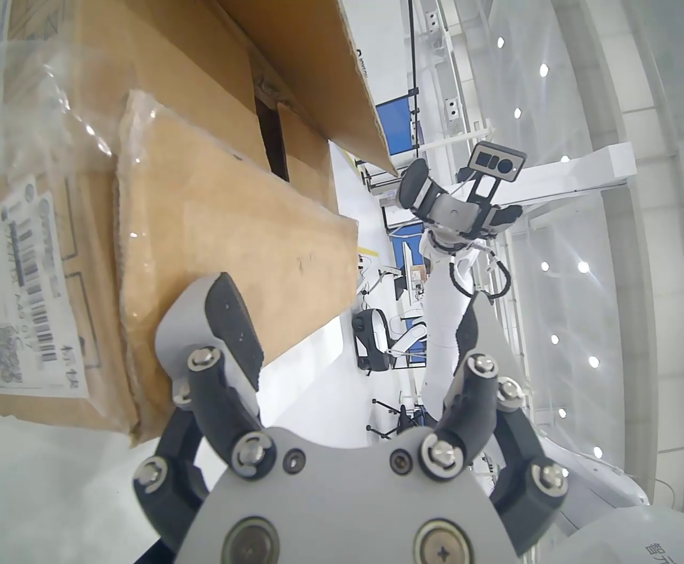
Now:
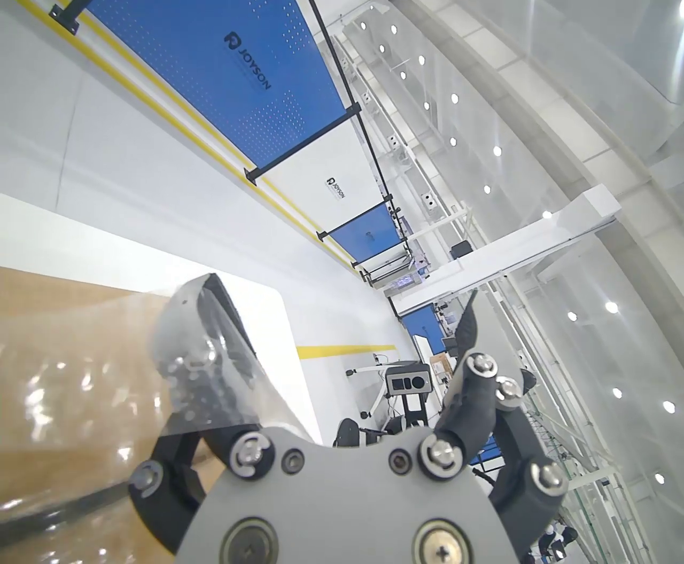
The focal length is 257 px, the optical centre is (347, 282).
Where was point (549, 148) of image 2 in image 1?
[594, 87]
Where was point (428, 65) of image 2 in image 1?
out of view
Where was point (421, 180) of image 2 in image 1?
[451, 80]
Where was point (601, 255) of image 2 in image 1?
[596, 215]
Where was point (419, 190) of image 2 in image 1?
[445, 93]
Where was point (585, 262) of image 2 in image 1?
[578, 217]
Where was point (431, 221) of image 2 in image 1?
[447, 135]
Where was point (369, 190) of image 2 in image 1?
[395, 76]
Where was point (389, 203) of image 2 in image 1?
[412, 99]
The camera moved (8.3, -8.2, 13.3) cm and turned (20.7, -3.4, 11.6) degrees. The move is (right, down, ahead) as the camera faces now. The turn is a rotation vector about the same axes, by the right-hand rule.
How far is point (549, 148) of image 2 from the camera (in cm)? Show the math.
Match in image 1: (594, 87)
Lens distortion: too large to triangulate
Estimated depth ≈ 524.7 cm
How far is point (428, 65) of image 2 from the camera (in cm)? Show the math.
Match in image 1: out of view, so can't triangulate
Estimated depth ≈ 657.1 cm
